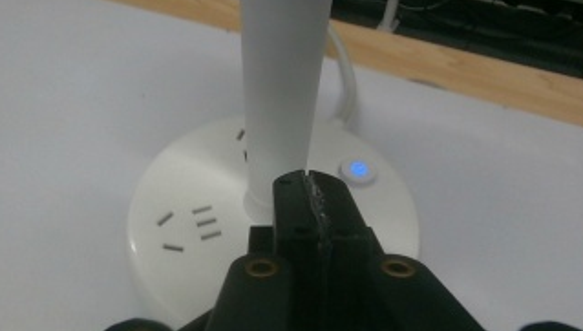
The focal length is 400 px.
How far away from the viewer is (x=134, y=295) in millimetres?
157

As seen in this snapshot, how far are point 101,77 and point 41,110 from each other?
44mm

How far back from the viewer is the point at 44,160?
0.669ft

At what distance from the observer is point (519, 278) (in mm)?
184

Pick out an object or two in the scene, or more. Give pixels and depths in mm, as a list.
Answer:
- stem [287, 66]: 104 mm
- lit blue button [355, 169]: 175 mm

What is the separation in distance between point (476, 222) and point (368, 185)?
0.233ft

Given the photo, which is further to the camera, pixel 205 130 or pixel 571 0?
pixel 571 0

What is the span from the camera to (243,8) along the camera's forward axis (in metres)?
0.097

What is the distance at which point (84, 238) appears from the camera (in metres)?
0.173

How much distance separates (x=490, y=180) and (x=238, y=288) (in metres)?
0.199

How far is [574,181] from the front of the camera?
0.755 feet

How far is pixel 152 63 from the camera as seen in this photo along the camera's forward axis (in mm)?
274

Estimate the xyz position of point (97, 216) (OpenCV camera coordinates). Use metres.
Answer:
(-0.092, 0.024, 0.182)

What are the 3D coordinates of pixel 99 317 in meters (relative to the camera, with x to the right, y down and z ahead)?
(-0.076, 0.060, 0.149)

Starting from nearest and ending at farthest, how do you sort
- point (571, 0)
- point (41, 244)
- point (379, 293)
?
point (379, 293) → point (41, 244) → point (571, 0)

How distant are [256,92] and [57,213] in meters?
0.130

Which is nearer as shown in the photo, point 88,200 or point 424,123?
point 88,200

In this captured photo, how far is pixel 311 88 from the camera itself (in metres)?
0.114
